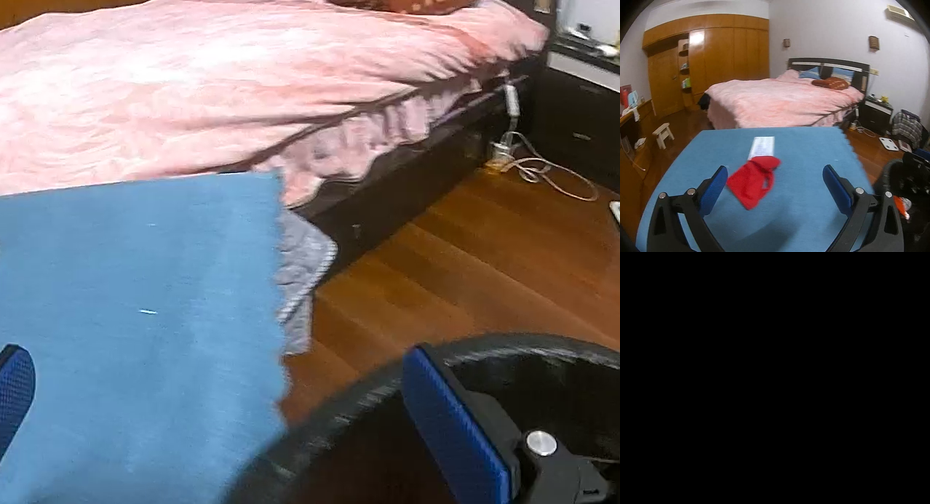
If I'm looking through this camera, how far away is the black trash bin at (362,405)? (Unit: millimetres) Format: JSON
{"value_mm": 225}
Check whether the surface at (351,236) lies at a greater depth than the surface at (109,215). Format: JSON
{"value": true}
The surface at (418,272) or the surface at (327,452): which one is nearer the camera? Format: JSON
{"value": "surface at (327,452)"}
